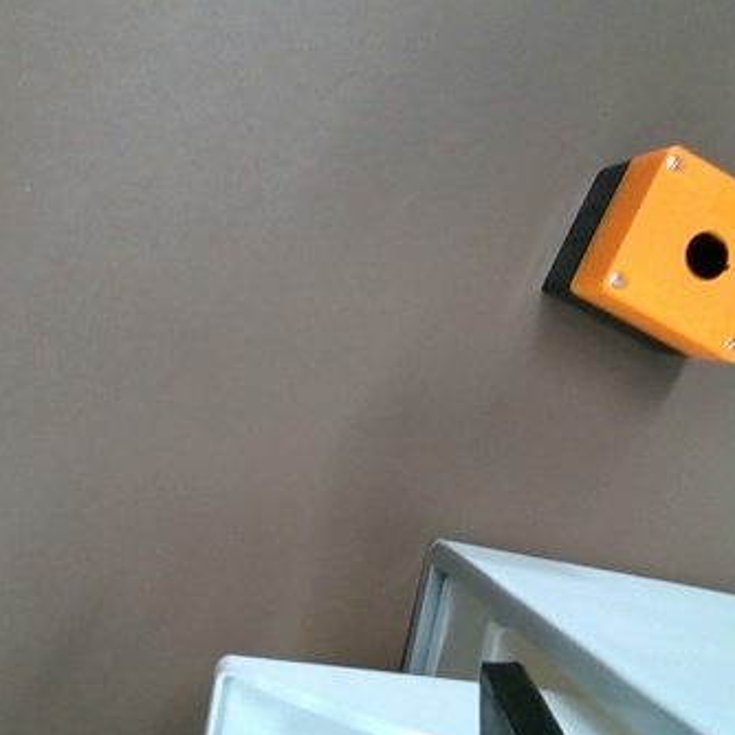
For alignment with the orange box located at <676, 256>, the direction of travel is right.
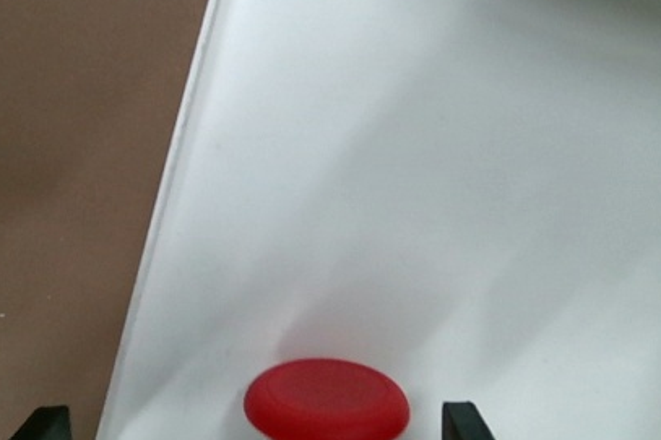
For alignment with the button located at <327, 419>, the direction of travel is right.
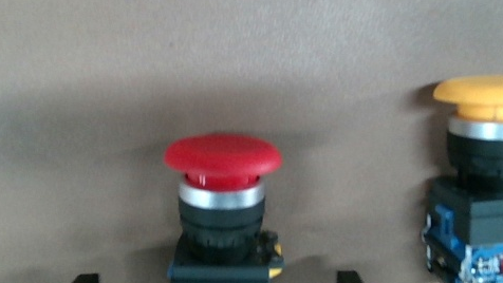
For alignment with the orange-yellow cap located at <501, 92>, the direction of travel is right.
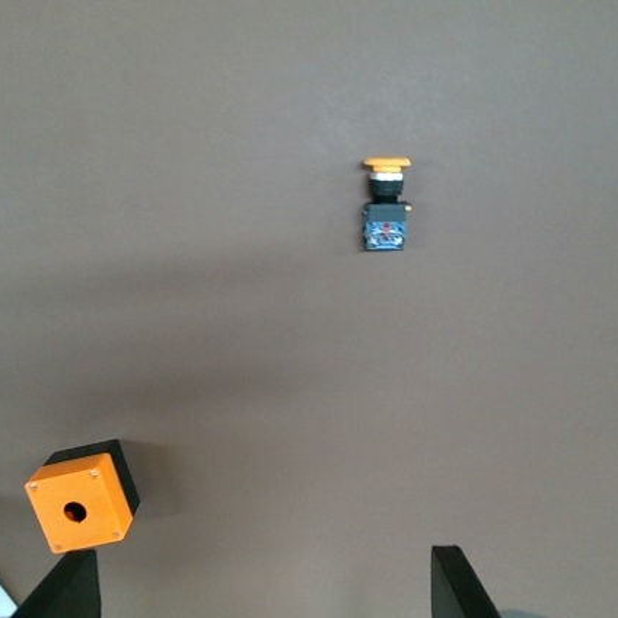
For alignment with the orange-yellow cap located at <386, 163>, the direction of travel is right.
